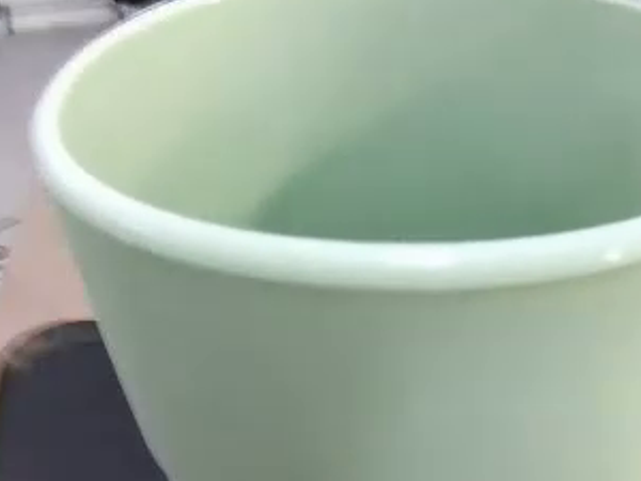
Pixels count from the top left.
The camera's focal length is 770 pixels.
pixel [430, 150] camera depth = 12 cm
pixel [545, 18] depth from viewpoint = 11 cm
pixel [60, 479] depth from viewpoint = 51 cm
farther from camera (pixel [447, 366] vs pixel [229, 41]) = pixel [229, 41]
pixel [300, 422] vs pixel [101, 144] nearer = pixel [300, 422]
